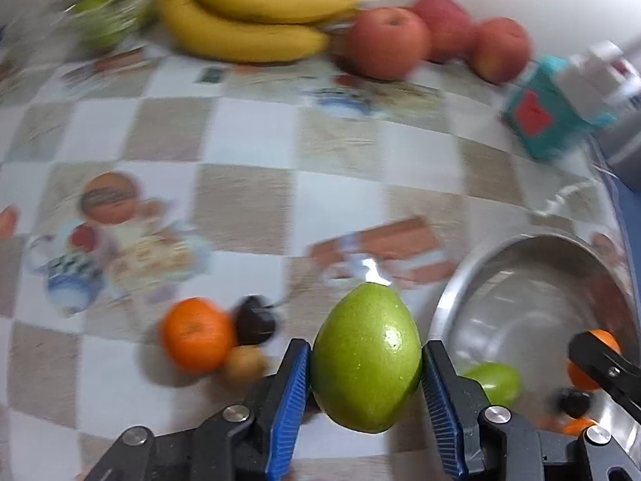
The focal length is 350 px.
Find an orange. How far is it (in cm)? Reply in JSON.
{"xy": [197, 331], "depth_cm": 15.7}
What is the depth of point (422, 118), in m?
0.286
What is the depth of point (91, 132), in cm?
19.9
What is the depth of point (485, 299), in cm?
24.1
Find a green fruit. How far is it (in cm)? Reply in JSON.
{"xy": [367, 352], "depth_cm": 10.6}
